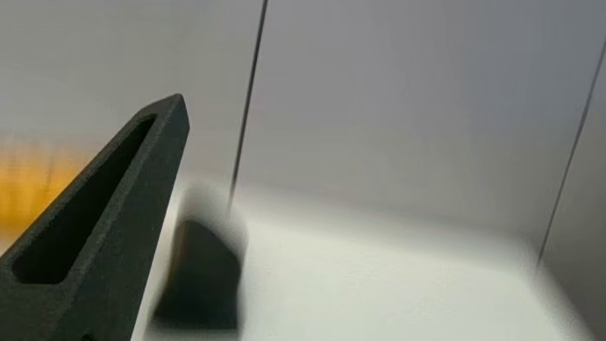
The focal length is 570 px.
Compute the depth of point [288, 175] in camera coordinates. (Unit: centimeters) Tell me briefly.
Around 67.4 centimetres.

For point [55, 29] and point [223, 260], which is farther from the camera? Tell me briefly.
That's point [55, 29].

Is point [311, 166] less than 40 centimetres out from the lens? Return a boolean.
False

Can you tell how far point [241, 210] is from the camera in centimeters? Tell me briefly.
I'd estimate 61.8 centimetres.

